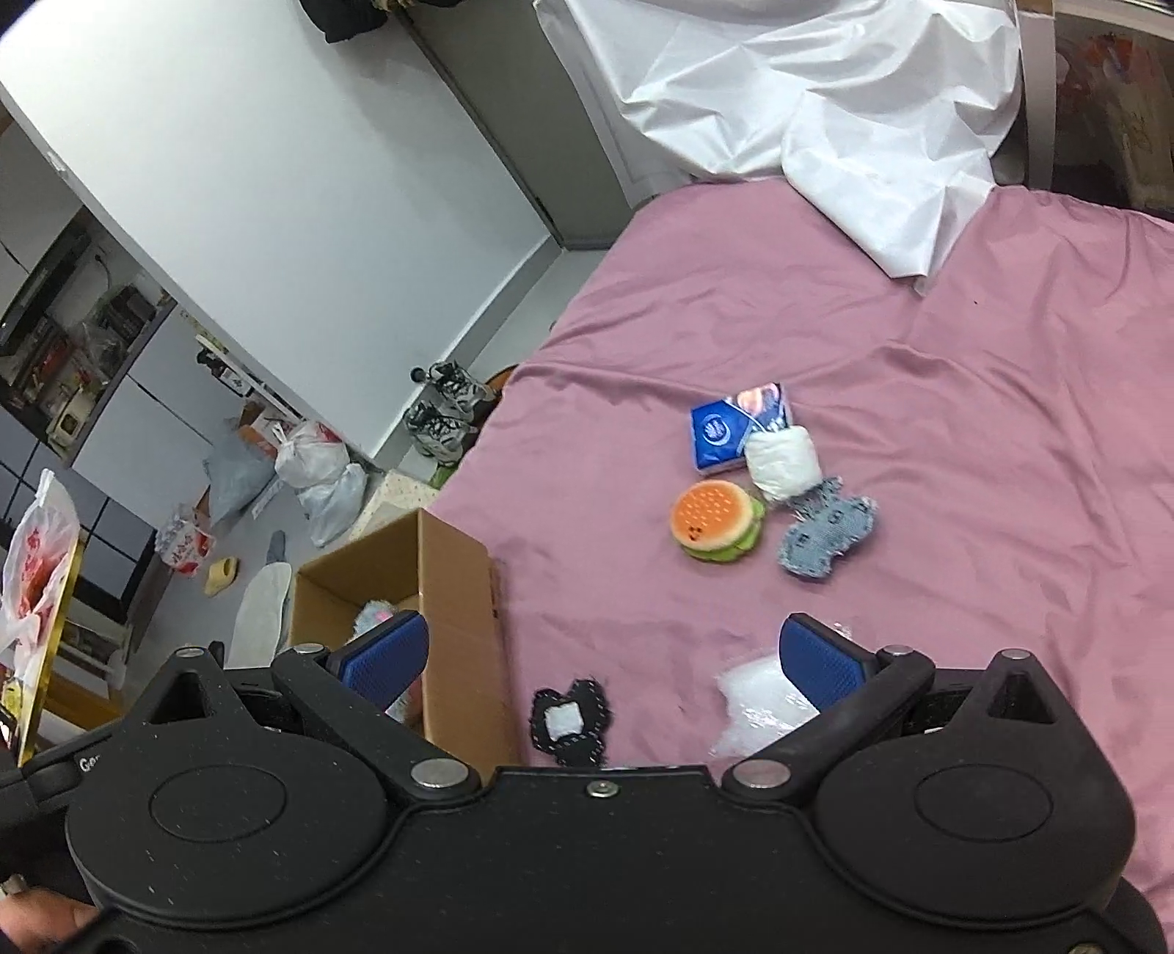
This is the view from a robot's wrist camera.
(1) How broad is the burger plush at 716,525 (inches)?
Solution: I'd say 2.4 inches.
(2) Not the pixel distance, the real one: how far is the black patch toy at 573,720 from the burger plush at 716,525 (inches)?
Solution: 5.9 inches or so.
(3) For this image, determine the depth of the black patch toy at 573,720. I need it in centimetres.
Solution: I'd estimate 32.0 centimetres.
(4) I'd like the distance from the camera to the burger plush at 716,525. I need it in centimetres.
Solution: Depth: 32.7 centimetres.
